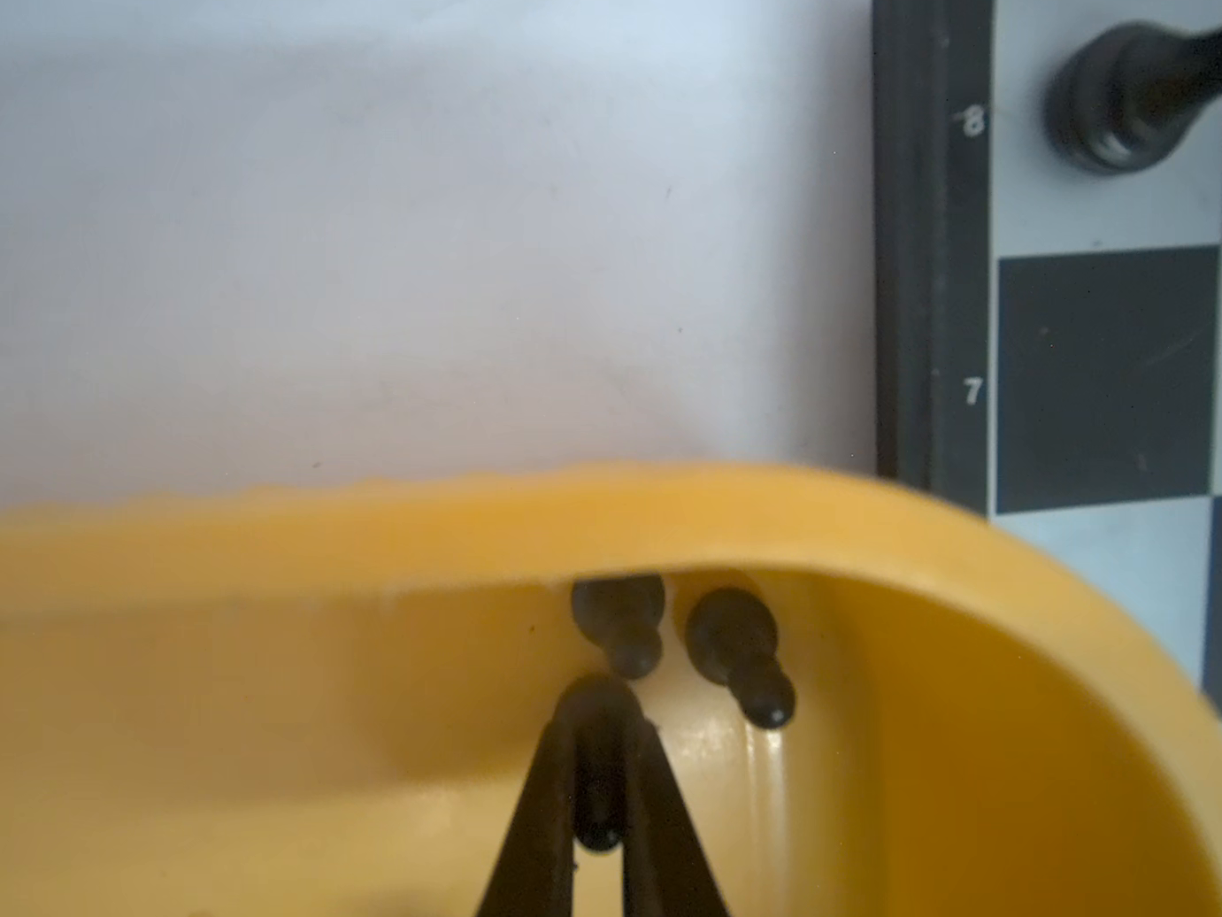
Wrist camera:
Q: How far into the scene is the small black plastic pawn at [729, 626], counting from the camera, in mm? Leave out the unit.
A: 99
Q: How long is it, the small black plastic pawn at [729, 626], in mm? Leave out the unit.
A: 22
